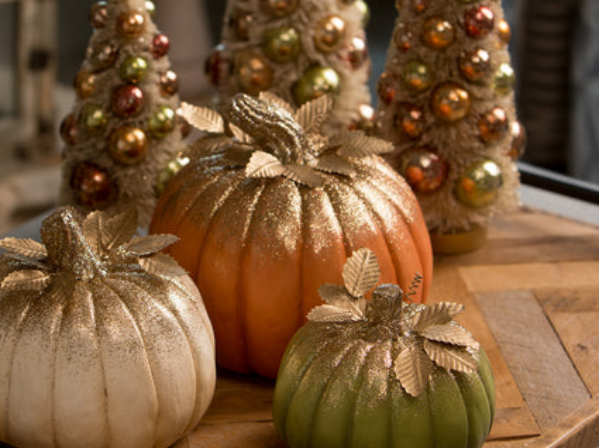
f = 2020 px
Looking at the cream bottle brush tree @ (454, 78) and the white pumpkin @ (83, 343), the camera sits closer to the white pumpkin.
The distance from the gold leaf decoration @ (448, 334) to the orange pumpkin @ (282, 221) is 14 cm.
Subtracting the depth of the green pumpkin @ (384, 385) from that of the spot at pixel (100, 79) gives 24 cm.
